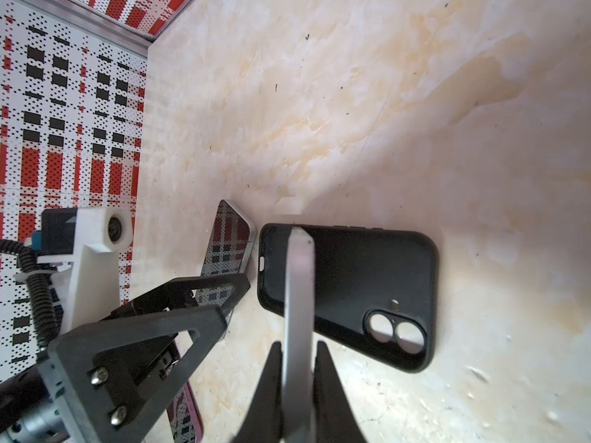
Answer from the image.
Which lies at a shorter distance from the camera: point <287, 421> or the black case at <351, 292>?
point <287, 421>
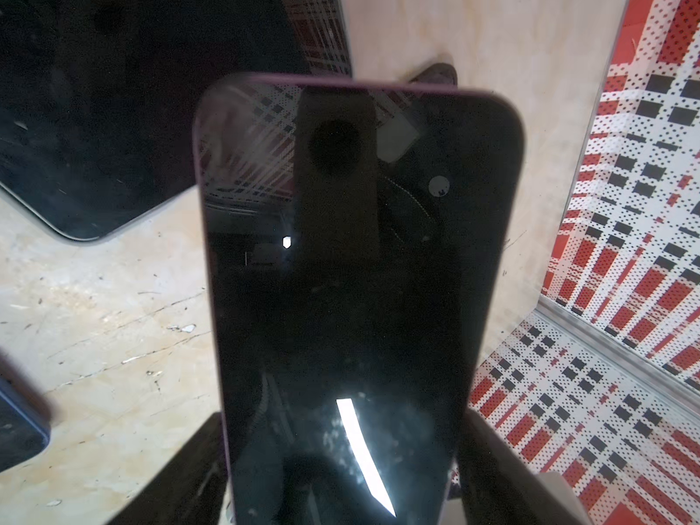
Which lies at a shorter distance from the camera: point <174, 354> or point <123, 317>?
point <123, 317>
